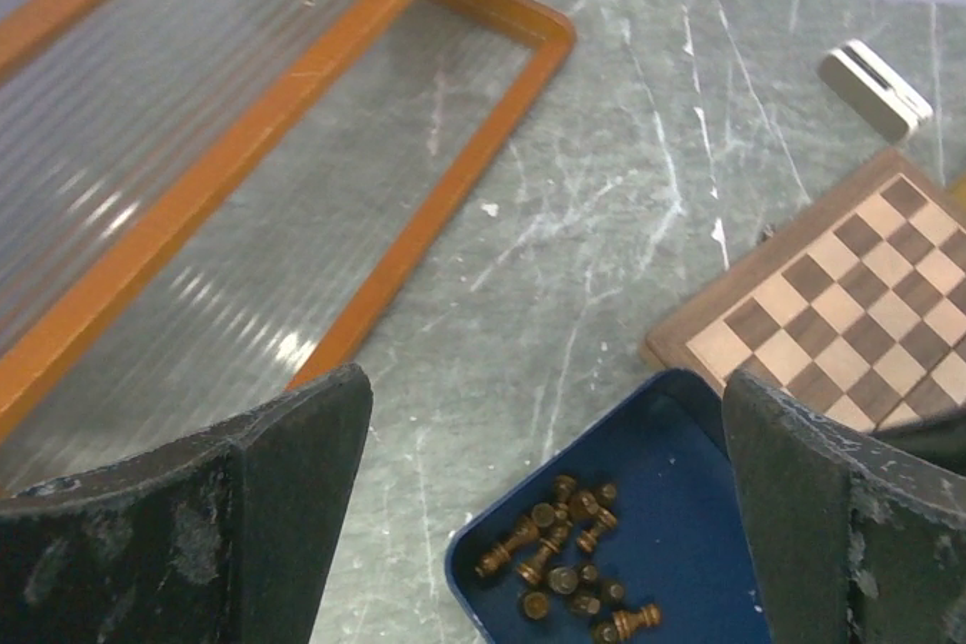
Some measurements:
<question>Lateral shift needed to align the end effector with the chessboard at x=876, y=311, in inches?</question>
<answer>Right: 8.9 in.</answer>
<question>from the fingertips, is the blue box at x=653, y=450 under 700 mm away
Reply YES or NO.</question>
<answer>YES.</answer>
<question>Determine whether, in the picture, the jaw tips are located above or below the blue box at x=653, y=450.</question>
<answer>Above.</answer>
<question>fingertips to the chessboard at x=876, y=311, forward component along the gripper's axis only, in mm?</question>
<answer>~199 mm.</answer>
